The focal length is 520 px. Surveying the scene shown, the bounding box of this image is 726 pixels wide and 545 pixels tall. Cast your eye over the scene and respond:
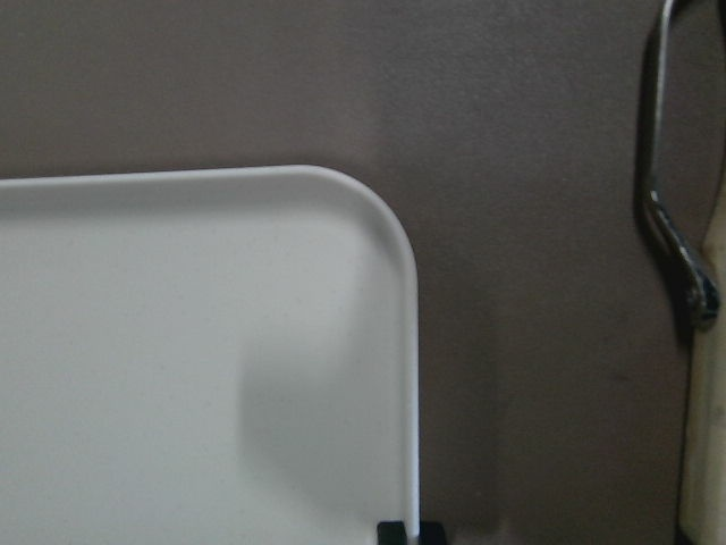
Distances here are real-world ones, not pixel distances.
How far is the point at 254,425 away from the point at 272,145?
8.8 cm

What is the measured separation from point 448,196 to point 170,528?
13.6 cm

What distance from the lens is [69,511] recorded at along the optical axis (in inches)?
6.75

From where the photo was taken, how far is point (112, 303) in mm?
172

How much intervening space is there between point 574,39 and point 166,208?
0.441ft

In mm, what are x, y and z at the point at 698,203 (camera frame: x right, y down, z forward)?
(91, -18, 143)

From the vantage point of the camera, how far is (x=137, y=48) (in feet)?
0.58

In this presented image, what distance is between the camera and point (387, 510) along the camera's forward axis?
0.16 meters

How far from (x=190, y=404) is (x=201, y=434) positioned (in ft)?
0.03

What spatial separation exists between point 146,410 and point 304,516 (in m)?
0.06

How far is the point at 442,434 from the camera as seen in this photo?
15.2 centimetres

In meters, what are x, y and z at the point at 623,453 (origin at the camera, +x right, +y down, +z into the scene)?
(0.072, 0.050, 0.145)

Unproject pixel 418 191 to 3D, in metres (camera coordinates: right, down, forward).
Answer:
(0.016, -0.024, 0.158)

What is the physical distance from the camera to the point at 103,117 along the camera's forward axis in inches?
7.00

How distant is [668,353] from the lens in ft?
0.47

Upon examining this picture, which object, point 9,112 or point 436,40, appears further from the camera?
point 9,112

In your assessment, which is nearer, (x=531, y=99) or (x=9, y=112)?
(x=531, y=99)

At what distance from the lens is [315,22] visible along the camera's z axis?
0.17m

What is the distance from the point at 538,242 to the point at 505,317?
24 millimetres

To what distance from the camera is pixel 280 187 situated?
16.3cm
